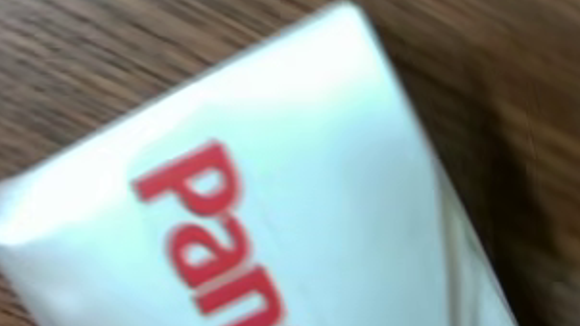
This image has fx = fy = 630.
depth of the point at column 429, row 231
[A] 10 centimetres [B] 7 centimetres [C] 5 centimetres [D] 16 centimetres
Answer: [B]
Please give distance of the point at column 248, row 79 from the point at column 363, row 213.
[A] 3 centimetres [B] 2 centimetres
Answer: [B]
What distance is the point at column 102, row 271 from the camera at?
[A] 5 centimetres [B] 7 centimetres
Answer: [B]
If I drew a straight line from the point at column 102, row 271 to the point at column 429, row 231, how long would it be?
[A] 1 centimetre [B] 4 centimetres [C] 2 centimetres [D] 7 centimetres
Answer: [B]
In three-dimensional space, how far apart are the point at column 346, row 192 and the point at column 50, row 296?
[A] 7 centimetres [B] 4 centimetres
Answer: [B]
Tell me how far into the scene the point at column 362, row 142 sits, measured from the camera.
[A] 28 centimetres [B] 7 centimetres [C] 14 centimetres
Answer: [B]
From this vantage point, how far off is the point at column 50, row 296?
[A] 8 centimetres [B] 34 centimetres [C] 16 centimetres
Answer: [A]
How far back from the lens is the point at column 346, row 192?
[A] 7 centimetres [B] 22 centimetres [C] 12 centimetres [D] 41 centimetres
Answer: [A]
